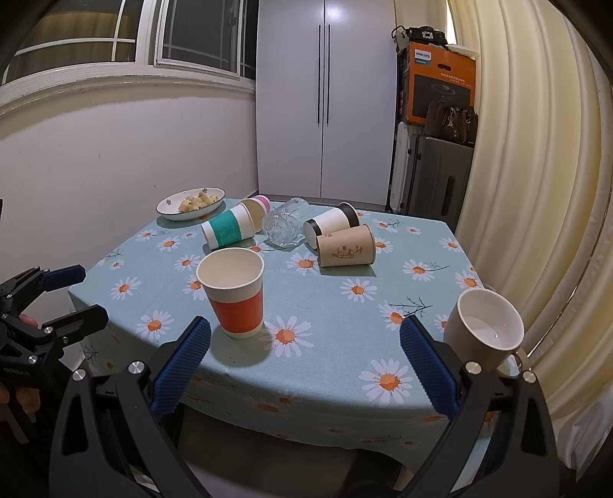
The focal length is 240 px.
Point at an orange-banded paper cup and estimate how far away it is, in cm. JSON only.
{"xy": [230, 274], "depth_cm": 26.8}
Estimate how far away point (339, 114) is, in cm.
139.1
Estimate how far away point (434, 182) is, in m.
1.035
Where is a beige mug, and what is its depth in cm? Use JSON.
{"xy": [484, 329], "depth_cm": 23.5}
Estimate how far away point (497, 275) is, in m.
0.843
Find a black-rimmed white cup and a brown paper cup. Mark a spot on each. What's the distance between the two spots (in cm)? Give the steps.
Black-rimmed white cup: pixel (341, 217), depth ≈ 42.4 cm
Brown paper cup: pixel (352, 246), depth ≈ 36.0 cm
Difference across the image ≈ 5.7 cm
Depth difference = 42.4 - 36.0 = 6.4 cm
Straight-line distance = sqrt(difference across the image^2 + depth difference^2) = sqrt(5.7^2 + 6.4^2) = 8.6 cm
